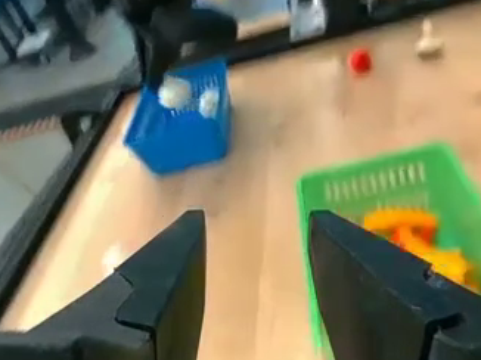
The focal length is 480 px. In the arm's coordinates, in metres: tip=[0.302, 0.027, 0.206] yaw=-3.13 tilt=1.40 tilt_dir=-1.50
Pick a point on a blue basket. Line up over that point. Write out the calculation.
Blue basket: pixel (176, 139)
Spot straight below the gripper: below the picture
Error right in the picture ≈ -0.106 m
Error up in the picture ≈ 0.366 m
Picture right, in the arm's axes = (cos(yaw), sin(yaw)) = (cos(-3.13), sin(-3.13)) = (-1.000, -0.012)
Picture up, in the arm's axes = (-sin(yaw), cos(yaw)) = (0.012, -1.000)
Move = error right * picture right + error up * picture up = -0.106 * (-1.000, -0.012) + 0.366 * (0.012, -1.000) = (0.110, -0.365) m
Target = tip + move = (0.302, 0.027) + (0.110, -0.365) = (0.412, -0.338) m
Length of the move = sqrt(0.110^2 + (-0.365)^2) = 0.381 m
Already lined up (within 0.02 m)? 0.381 >= 0.02, so no
